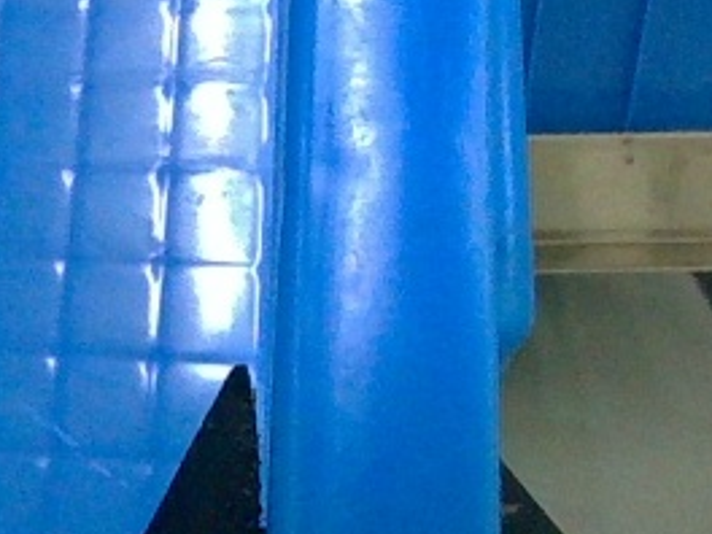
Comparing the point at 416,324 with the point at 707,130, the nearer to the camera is the point at 416,324.
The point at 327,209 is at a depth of eighty-three millimetres.
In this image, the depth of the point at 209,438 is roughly eighty-two millimetres.
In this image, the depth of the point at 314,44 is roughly eighty-six millimetres.
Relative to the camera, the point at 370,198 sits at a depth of eighty-three millimetres.
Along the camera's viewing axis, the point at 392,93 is eighty-five millimetres out.
